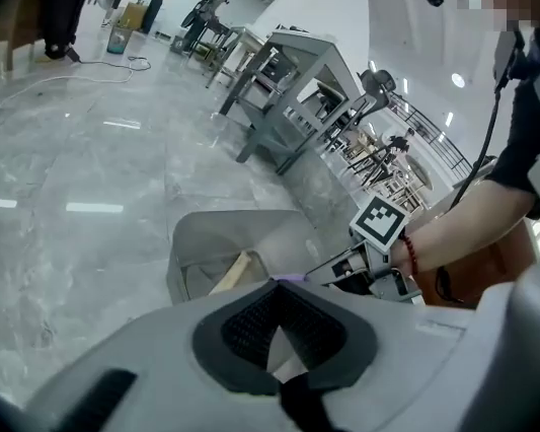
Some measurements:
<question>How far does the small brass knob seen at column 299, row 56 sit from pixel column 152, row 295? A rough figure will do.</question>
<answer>not in frame</answer>
